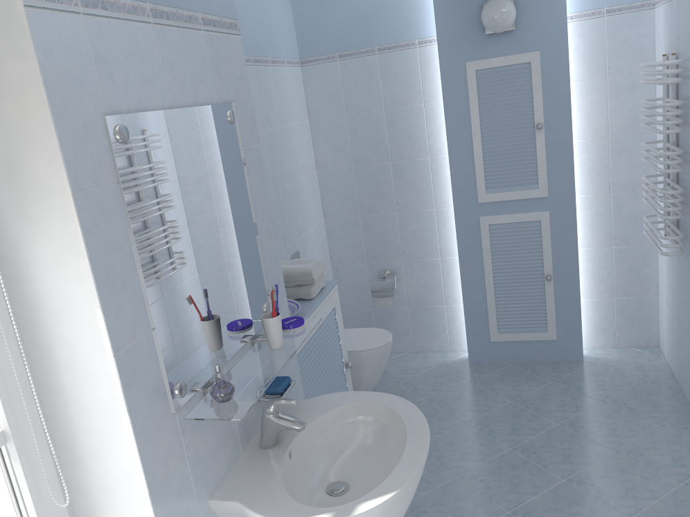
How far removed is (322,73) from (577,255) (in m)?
1.93

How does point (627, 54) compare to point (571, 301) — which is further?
point (571, 301)

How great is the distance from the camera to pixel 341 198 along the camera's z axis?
411 centimetres

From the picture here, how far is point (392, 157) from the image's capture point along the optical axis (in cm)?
395

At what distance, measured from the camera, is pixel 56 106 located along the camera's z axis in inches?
44.7

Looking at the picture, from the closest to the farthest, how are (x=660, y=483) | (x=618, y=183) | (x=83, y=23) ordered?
(x=83, y=23), (x=660, y=483), (x=618, y=183)

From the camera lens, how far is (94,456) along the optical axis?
1333 mm

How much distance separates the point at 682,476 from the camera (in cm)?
264

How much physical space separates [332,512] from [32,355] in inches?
29.7

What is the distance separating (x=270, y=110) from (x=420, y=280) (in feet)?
4.98

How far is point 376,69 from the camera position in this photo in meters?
3.82

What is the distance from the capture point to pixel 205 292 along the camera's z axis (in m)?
1.60

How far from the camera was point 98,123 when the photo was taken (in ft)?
4.08

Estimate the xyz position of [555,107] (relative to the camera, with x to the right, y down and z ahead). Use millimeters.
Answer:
(1179, -844, 3427)

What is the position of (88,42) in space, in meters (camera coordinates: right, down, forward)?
(-0.51, -0.43, 1.23)

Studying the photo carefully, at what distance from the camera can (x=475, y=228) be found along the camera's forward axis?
3.73 metres

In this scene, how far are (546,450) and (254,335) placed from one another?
5.92 feet

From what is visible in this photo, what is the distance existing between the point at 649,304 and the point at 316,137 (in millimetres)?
2347

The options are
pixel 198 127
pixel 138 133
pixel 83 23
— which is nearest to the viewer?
pixel 83 23

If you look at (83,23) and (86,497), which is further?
(86,497)

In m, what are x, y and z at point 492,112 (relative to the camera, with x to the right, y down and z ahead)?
(0.84, -0.84, 3.52)

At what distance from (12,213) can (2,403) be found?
37 cm

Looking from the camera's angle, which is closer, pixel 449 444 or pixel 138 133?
pixel 138 133
